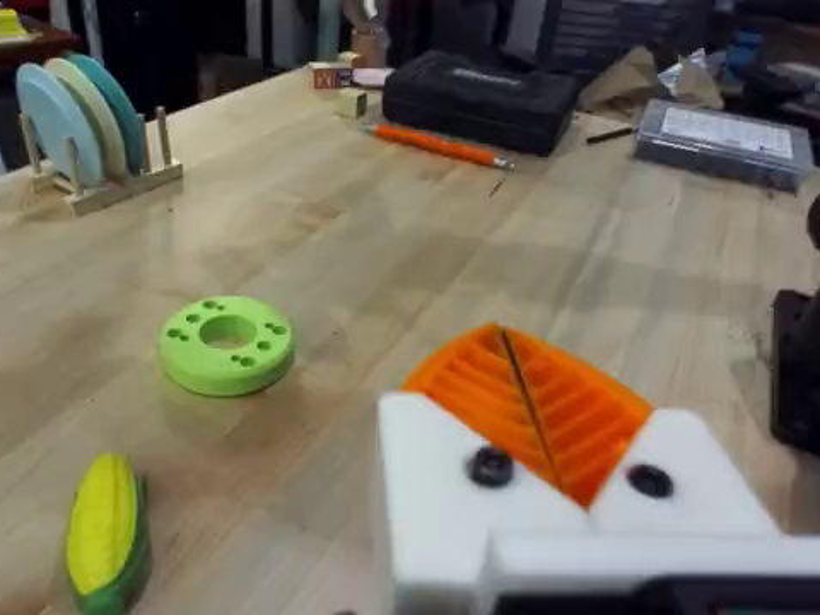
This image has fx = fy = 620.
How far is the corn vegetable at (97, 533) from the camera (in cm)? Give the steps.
Physical size ≈ 3.6 cm
Edge pixels: (65, 533), (147, 533)
Size in pixels = 147 - 65 = 82 px
Depth = focal length * physical size / size in pixels = 620 * 3.6 / 82 = 27.2 cm
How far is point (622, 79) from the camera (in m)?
1.52
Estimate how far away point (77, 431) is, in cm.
36.8
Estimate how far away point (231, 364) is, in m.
0.40
